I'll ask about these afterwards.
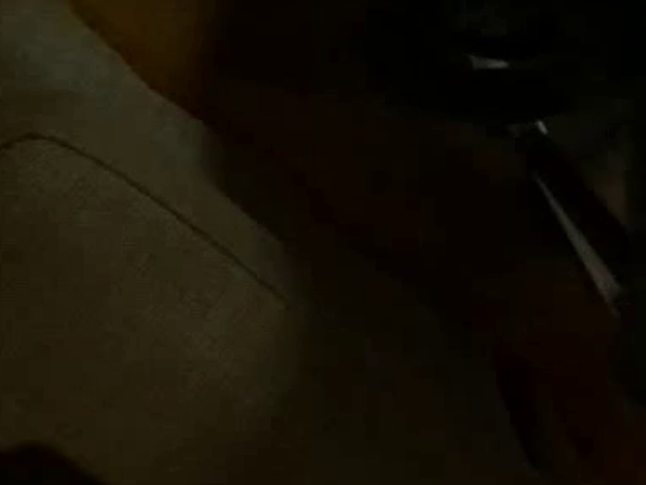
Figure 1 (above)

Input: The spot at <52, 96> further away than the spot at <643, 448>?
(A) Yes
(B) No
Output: (B) No
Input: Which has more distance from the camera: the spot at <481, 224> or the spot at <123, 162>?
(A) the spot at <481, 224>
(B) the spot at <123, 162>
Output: (A) the spot at <481, 224>
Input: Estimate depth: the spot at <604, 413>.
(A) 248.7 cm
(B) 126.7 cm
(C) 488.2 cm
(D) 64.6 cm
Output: (B) 126.7 cm
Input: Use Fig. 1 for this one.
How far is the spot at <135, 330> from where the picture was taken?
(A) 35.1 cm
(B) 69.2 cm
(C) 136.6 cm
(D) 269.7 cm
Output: (B) 69.2 cm
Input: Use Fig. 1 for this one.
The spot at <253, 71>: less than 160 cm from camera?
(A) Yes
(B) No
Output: (A) Yes
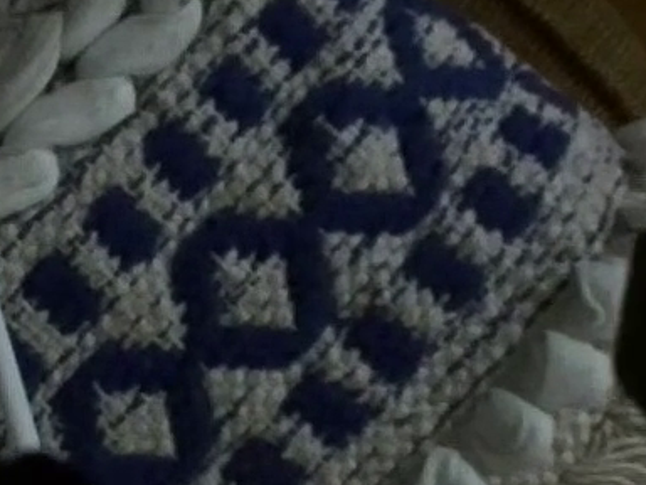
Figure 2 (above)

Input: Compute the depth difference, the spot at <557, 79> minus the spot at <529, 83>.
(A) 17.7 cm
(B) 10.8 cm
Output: (B) 10.8 cm
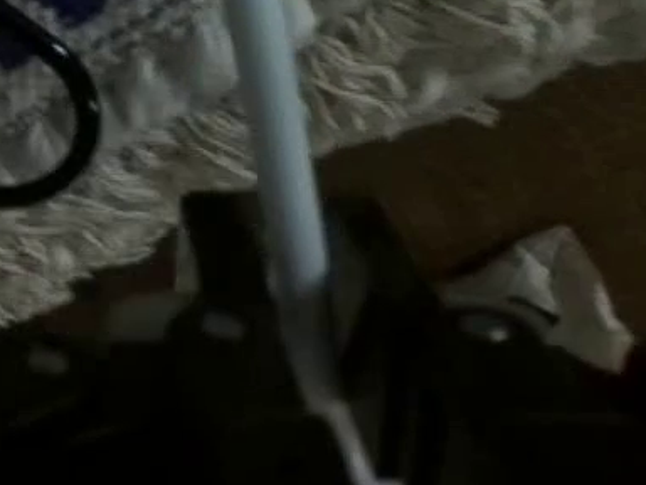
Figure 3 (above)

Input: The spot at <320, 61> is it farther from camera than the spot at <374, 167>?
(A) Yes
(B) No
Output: (B) No
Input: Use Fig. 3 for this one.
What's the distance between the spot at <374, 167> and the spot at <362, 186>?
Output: 0.9 cm
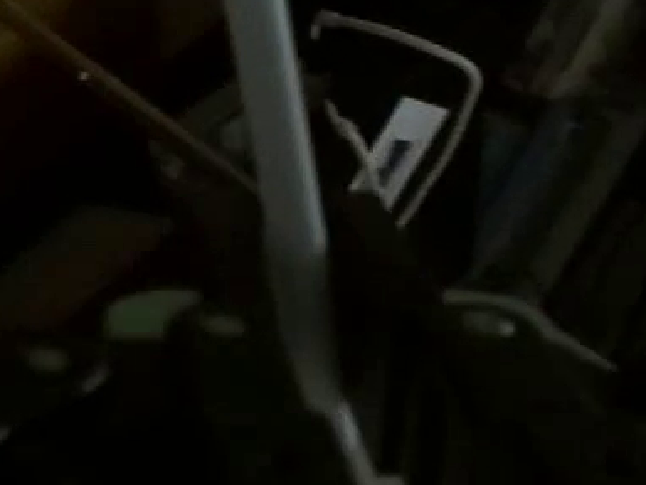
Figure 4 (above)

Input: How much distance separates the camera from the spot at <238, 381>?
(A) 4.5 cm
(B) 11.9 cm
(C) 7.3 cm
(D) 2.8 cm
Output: (B) 11.9 cm
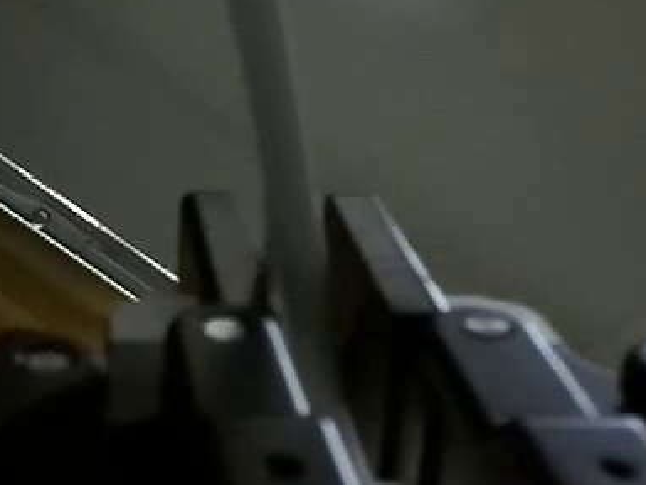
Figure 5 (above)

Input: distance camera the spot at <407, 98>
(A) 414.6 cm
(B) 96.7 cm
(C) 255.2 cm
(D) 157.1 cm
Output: (C) 255.2 cm
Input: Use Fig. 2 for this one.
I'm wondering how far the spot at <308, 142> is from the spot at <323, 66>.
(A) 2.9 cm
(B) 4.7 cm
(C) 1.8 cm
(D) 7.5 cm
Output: (C) 1.8 cm
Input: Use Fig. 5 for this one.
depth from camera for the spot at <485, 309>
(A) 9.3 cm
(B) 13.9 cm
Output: (B) 13.9 cm
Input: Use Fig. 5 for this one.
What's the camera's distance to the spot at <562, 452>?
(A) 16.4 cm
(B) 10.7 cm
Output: (B) 10.7 cm
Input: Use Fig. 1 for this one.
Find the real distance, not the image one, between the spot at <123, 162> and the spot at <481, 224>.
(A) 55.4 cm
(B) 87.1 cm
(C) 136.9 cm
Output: (A) 55.4 cm
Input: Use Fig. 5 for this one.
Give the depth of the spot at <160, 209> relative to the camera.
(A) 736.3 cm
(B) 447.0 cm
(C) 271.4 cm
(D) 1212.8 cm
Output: (C) 271.4 cm
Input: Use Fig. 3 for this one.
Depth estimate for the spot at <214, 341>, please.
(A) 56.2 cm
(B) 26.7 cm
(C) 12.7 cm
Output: (C) 12.7 cm
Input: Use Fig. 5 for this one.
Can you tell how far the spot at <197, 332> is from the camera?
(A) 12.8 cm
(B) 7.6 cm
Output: (A) 12.8 cm
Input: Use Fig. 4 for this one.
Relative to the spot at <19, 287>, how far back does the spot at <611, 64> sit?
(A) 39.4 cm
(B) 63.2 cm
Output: (B) 63.2 cm
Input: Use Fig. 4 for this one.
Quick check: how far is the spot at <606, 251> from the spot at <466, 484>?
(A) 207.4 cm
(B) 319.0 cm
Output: (A) 207.4 cm
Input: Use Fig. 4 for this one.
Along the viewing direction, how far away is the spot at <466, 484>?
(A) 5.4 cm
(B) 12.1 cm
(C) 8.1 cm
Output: (B) 12.1 cm
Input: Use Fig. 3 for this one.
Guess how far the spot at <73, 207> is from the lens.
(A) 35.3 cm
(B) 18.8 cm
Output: (A) 35.3 cm
